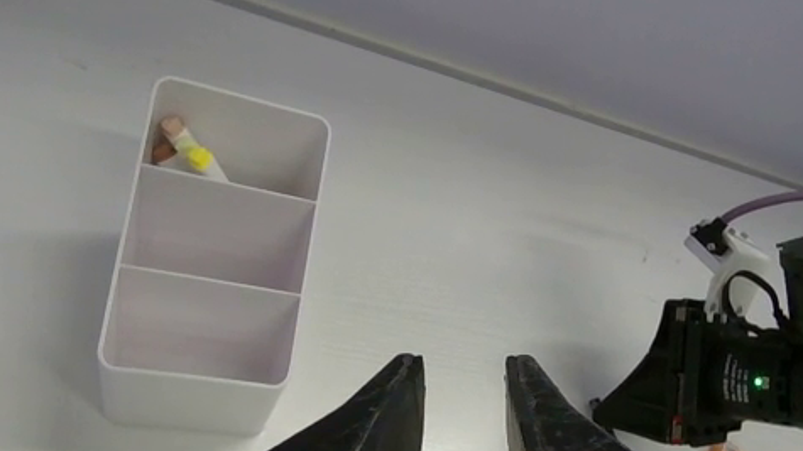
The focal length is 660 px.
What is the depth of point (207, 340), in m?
0.389
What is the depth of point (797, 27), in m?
0.745
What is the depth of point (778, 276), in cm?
44.1
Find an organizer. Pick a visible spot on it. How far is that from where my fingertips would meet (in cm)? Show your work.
Where the fingertips would meet: at (462, 365), depth ≈ 14.9 cm
Organizer: at (210, 262), depth ≈ 40.9 cm
Forward = object depth − fingertip depth = 40.9 − 14.9 = 26.0 cm
Right of the fingertips ≈ -16.6 cm
Down from the fingertips ≈ -3.5 cm
Straight-line distance = √(forward² + right² + down²) = √(26.0² + (-16.6)² + (-3.5)²) = 31.0 cm
